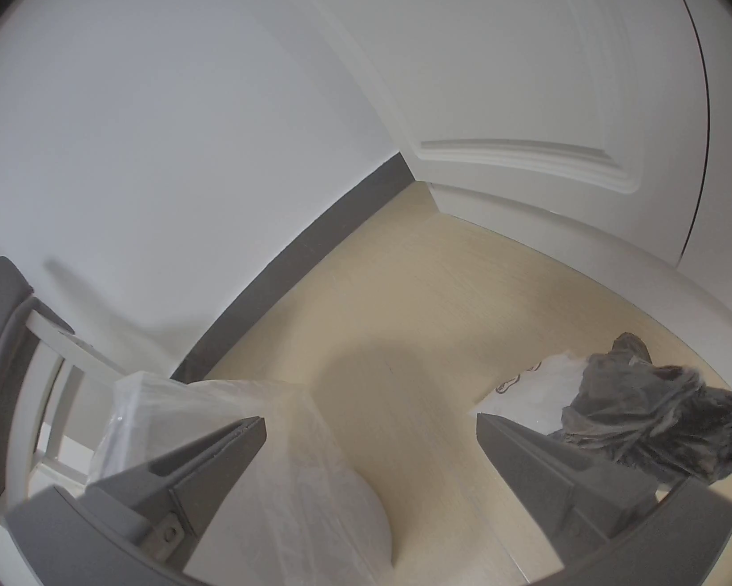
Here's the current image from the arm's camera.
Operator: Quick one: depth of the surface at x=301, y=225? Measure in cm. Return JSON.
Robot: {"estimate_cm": 54}
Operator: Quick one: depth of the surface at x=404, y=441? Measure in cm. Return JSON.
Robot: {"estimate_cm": 23}
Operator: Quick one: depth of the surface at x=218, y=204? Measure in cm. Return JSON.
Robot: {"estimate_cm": 44}
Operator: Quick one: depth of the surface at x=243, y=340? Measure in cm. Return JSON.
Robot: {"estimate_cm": 60}
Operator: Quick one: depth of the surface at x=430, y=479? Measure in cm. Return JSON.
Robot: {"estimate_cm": 19}
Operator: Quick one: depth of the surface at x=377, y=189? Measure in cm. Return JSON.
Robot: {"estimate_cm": 56}
